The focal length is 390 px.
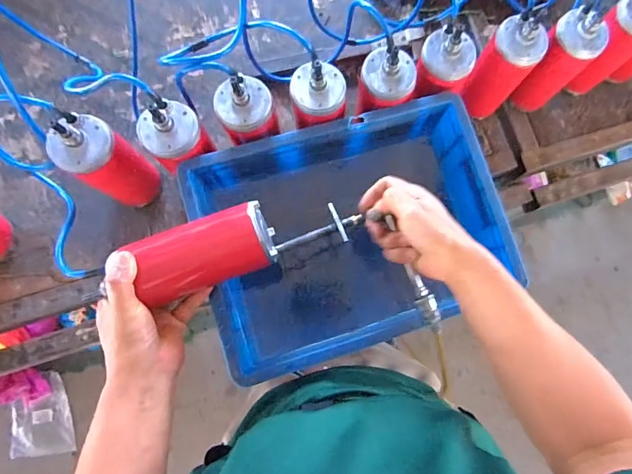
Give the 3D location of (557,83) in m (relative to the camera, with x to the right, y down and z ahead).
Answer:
(0.410, -0.261, 0.622)

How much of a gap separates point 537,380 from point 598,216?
136.3 cm

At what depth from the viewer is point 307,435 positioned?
353 millimetres

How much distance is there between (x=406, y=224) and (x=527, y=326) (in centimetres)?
16.2

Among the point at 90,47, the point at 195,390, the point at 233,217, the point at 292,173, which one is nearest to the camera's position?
the point at 233,217

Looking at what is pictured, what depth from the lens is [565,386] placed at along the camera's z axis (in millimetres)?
356

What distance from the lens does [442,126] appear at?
58.9 centimetres

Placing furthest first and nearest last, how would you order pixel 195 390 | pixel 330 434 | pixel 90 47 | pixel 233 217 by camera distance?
pixel 195 390, pixel 90 47, pixel 233 217, pixel 330 434

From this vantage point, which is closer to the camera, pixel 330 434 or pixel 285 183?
pixel 330 434

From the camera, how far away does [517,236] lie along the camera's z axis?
4.685 ft

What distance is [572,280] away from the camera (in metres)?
1.31

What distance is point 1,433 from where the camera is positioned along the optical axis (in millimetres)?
1408

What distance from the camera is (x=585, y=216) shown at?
1399 millimetres

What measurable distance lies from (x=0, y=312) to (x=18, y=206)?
16.2 centimetres

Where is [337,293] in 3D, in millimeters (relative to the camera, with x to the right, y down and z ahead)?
(38, 94, 656)

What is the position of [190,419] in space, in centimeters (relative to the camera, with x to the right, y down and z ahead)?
(-41.6, 61.5, 136.5)

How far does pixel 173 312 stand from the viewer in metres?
0.49

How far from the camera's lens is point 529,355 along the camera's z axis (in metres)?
0.38

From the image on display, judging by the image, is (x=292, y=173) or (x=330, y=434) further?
(x=292, y=173)

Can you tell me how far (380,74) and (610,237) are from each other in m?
1.39

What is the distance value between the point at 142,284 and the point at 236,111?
0.24m

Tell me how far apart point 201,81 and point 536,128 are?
607 millimetres

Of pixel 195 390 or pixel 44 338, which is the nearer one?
pixel 44 338
